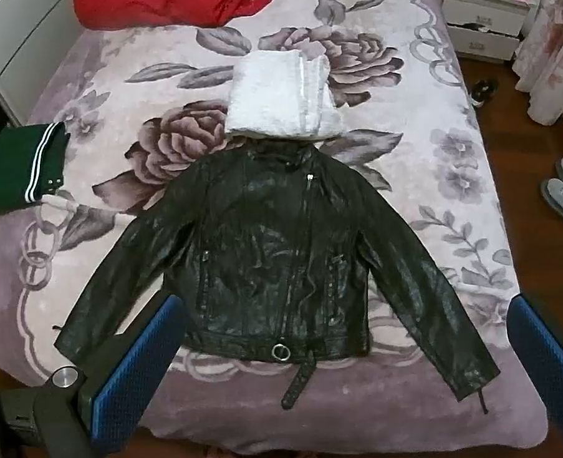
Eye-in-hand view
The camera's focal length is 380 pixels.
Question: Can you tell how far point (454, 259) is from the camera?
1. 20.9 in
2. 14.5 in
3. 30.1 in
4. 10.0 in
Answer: 3

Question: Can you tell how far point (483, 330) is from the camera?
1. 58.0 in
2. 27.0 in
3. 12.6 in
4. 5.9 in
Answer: 2

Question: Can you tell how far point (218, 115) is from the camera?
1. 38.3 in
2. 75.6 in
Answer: 1

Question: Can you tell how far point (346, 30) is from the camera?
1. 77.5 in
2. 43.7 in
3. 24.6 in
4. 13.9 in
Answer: 2

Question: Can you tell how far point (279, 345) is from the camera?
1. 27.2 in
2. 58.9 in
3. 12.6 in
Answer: 1

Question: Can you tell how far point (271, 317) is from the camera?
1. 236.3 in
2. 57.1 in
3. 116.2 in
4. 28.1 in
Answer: 4

